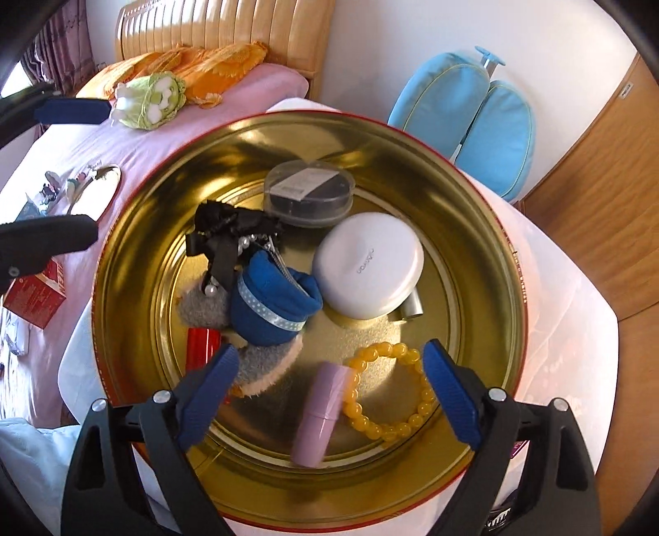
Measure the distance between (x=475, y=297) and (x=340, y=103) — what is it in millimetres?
1157

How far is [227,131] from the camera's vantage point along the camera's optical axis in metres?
0.155

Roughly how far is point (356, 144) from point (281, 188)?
7.4cm

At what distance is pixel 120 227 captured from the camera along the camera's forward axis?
0.118m

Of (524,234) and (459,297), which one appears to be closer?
(459,297)

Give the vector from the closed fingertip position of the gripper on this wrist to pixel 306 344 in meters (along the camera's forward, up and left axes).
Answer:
(0.060, -0.017, 0.021)

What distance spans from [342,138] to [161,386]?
0.245 meters

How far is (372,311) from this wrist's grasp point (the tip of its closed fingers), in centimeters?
5.3

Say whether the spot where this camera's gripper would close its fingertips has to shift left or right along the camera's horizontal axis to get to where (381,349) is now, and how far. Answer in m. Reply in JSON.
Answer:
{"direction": "right", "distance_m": 0.036}

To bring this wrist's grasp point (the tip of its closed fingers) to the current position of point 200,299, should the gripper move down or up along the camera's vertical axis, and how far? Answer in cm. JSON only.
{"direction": "up", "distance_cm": 2.0}

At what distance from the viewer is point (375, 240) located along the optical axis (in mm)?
186

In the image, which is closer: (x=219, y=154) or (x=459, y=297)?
(x=219, y=154)

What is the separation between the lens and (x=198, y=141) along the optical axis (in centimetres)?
14.4

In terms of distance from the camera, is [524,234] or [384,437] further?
[524,234]

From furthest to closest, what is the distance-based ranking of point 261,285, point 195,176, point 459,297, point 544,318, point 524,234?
point 524,234
point 544,318
point 459,297
point 195,176
point 261,285

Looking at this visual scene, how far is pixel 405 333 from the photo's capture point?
0.651ft

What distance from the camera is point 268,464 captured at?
5.63 inches

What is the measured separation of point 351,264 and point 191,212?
0.142 m

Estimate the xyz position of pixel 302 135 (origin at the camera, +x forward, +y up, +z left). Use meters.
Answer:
(0.187, 0.116, 0.025)

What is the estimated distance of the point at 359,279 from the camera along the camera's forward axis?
0.577 feet

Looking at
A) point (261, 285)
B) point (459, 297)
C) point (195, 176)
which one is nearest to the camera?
point (261, 285)

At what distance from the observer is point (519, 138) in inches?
18.21

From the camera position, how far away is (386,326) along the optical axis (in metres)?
0.200

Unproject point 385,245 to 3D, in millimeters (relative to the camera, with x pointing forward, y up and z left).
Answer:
(185, 22, -40)

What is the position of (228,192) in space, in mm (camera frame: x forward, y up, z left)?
(205, 74, 93)

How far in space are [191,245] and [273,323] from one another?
0.074m

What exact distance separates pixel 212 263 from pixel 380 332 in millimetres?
137
